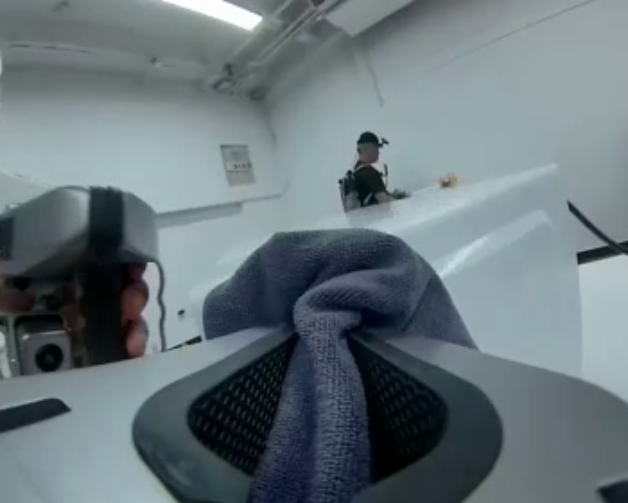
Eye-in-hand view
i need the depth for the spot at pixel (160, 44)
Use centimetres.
Approximately 213.4 centimetres
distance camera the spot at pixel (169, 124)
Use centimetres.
Approximately 270.4 centimetres
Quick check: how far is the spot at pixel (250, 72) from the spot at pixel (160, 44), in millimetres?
Approximately 1182 millimetres
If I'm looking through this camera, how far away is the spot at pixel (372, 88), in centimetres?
Approximately 262.7 centimetres
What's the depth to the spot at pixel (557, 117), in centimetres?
Approximately 163.3 centimetres
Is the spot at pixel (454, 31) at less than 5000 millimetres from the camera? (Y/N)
Y
